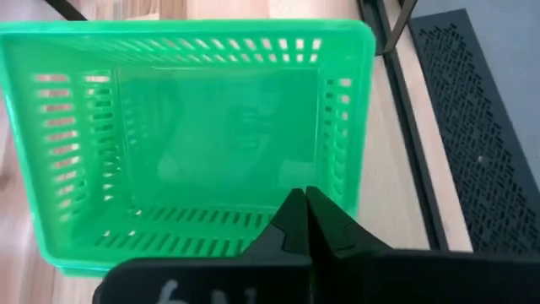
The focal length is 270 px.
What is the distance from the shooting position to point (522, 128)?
1.686ft

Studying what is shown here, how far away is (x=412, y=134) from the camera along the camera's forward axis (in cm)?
22.0

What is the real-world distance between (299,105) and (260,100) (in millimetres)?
24

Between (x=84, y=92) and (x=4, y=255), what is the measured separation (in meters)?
0.241

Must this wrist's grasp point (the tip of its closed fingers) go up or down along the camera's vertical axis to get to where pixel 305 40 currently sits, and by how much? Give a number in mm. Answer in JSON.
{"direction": "up", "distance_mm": 63}

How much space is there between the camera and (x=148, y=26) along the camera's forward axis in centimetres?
10.2

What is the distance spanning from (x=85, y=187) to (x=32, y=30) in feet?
0.282

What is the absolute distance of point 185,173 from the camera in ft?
0.584

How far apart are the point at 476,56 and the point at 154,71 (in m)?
0.636

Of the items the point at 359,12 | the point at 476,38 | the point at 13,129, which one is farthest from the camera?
the point at 476,38

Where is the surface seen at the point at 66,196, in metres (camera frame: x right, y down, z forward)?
(-0.113, 0.024, 0.146)

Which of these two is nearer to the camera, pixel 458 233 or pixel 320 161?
pixel 320 161

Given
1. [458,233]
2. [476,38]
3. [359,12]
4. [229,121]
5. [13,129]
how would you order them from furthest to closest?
[476,38] → [359,12] → [458,233] → [229,121] → [13,129]

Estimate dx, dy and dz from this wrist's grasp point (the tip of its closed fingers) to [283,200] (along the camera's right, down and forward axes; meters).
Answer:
(-0.005, 0.012, 0.066)

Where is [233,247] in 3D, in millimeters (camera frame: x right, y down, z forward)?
(-22, 51, 146)

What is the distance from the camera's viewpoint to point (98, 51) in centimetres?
12.9

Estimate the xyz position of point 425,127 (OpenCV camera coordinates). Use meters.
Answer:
(0.133, -0.022, 0.237)

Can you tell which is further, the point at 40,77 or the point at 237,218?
the point at 237,218

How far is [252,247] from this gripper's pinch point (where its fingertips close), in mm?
49

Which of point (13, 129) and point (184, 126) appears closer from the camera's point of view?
point (13, 129)

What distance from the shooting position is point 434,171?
224 mm

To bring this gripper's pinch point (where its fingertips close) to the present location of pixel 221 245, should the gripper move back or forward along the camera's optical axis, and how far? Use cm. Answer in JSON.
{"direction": "forward", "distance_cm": 3.8}

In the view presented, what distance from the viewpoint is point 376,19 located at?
26.8 cm

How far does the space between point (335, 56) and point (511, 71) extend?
2.059 ft

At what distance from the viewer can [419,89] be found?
25.0 cm

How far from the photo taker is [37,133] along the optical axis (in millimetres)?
128

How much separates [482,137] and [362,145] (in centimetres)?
53.1
